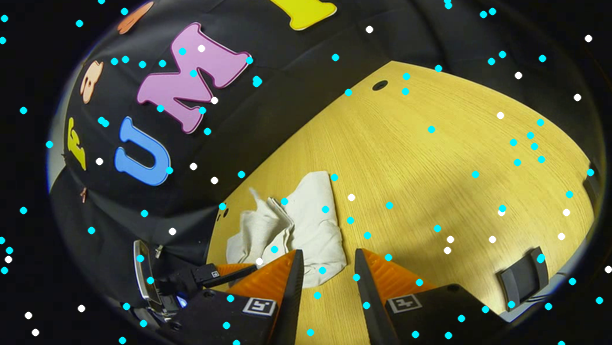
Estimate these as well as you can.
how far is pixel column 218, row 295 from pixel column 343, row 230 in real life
Estimated: 0.235 metres.
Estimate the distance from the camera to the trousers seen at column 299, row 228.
0.326 metres.
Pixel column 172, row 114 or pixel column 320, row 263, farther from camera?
The farther one is pixel column 172, row 114.
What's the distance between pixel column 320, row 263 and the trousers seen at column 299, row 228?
Looks like 0.095 metres.
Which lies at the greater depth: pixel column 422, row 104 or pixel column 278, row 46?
It's pixel column 278, row 46.
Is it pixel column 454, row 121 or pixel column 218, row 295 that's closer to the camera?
Pretty sure it's pixel column 218, row 295.
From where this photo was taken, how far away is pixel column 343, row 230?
That's 0.275 metres.
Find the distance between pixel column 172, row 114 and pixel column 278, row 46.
They're about 0.463 metres apart.
